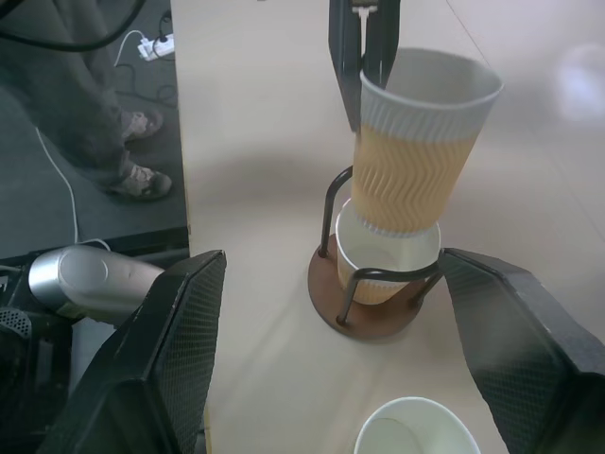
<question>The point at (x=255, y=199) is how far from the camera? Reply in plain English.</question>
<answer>The point at (x=255, y=199) appears at a camera distance of 383 millimeters.</answer>
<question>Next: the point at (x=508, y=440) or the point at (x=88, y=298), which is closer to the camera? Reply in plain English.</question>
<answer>Comparing how far the point at (x=508, y=440) and the point at (x=88, y=298) are from the camera, the nearer is the point at (x=508, y=440).</answer>
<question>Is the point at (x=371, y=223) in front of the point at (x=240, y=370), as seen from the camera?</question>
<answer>Yes</answer>
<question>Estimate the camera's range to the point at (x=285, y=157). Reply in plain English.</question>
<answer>The camera is separated from the point at (x=285, y=157) by 408 millimeters.</answer>
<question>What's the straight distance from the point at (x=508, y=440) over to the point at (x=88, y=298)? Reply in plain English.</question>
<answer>The point at (x=88, y=298) lies at a distance from the point at (x=508, y=440) of about 458 millimeters.</answer>
